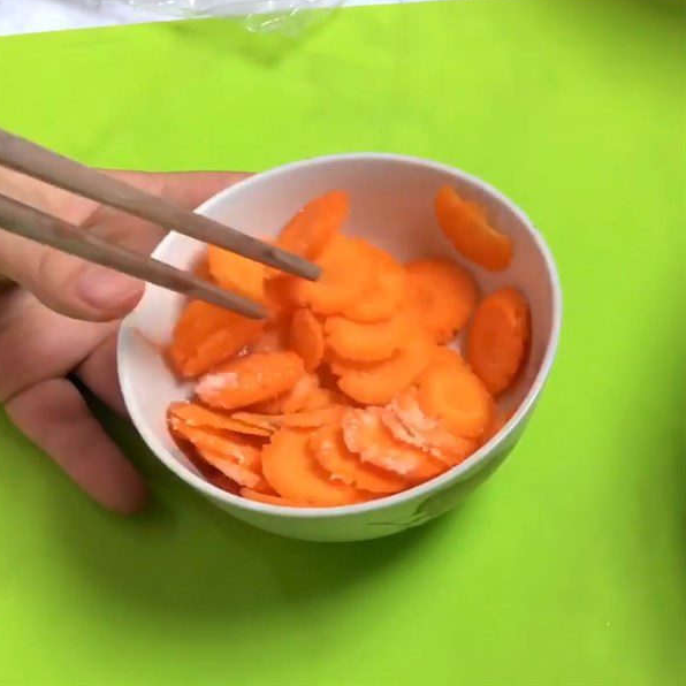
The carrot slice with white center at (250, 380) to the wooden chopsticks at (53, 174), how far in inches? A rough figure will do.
4 inches

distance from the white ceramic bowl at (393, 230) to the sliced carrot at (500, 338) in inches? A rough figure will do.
2 inches

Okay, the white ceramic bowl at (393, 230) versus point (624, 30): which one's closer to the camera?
The white ceramic bowl at (393, 230)

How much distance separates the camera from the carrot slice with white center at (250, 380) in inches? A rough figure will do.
17 inches

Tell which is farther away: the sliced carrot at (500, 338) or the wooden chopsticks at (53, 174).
The sliced carrot

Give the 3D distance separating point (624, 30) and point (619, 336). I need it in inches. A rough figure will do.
5 inches

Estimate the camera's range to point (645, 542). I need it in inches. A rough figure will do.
17 inches

